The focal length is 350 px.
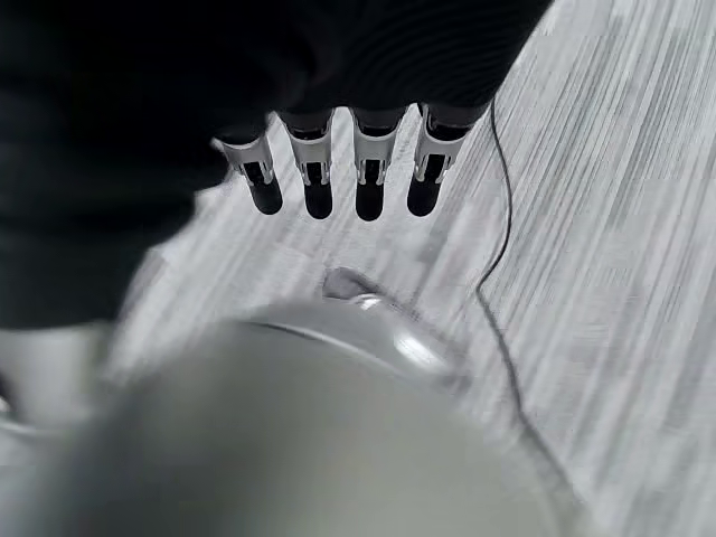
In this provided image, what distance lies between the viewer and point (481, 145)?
61.4 cm

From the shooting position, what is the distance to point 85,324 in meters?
0.13

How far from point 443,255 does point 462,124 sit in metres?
0.50

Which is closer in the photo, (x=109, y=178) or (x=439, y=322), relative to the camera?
(x=109, y=178)

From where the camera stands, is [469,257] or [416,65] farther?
[469,257]

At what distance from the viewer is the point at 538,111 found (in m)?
0.60

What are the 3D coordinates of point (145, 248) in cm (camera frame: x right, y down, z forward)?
(-6.5, -1.2, 11.8)

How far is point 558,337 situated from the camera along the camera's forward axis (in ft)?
1.79

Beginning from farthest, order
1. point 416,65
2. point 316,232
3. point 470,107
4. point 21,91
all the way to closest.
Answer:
point 316,232, point 470,107, point 416,65, point 21,91

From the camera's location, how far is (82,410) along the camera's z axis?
256 millimetres

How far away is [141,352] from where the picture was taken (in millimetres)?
674

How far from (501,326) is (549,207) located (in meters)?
0.21

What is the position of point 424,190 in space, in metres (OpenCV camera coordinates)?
(0.043, -0.049, 0.182)

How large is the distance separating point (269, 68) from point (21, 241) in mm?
84

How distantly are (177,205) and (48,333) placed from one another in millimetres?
158

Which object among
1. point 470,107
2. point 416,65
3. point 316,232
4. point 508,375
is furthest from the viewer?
point 316,232

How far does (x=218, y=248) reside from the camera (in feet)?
2.28

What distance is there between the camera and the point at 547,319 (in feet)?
1.81

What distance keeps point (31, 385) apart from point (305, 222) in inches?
20.09

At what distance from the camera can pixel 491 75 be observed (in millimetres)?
83

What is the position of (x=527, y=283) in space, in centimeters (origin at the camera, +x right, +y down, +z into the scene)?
(30.0, -0.3, 56.7)

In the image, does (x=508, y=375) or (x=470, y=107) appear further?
(x=508, y=375)

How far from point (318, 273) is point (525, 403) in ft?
1.32
